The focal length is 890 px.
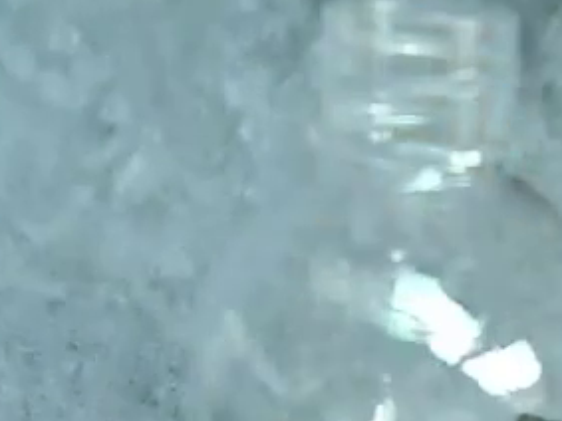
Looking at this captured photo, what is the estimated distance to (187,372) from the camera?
18.2 cm

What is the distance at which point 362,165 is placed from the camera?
5.99 inches

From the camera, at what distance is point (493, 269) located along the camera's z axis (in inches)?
5.87

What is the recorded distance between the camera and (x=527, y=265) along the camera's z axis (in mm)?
151

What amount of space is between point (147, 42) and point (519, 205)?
7.0 centimetres

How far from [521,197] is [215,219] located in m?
0.057

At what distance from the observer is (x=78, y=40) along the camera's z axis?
6.58 inches

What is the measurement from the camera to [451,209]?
5.88 inches

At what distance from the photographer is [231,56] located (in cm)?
16.2

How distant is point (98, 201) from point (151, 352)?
0.031m

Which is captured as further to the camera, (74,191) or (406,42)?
(74,191)

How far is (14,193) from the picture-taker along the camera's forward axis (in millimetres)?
177

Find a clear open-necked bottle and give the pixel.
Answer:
(406, 197)

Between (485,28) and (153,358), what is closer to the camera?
(485,28)

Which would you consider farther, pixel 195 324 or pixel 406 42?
pixel 195 324

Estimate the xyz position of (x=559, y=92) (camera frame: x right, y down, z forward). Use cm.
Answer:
(4.8, -2.1, 15.2)

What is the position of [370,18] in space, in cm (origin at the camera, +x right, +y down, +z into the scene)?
(1.5, -3.2, 15.4)

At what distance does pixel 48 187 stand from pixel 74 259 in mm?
14
